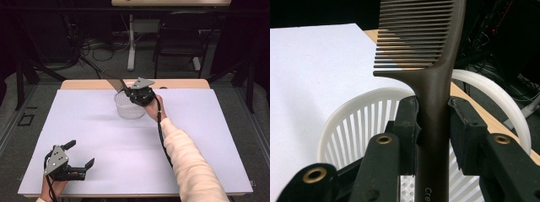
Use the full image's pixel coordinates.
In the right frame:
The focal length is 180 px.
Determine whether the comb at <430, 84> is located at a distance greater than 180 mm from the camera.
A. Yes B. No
B.
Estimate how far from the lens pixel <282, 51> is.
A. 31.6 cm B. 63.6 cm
A.
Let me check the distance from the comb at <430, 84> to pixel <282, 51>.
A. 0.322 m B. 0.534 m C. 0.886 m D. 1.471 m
A.
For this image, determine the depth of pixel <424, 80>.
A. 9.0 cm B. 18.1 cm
A.
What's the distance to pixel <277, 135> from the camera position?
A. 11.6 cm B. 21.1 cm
B.
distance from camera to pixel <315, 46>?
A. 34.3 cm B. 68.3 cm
A.
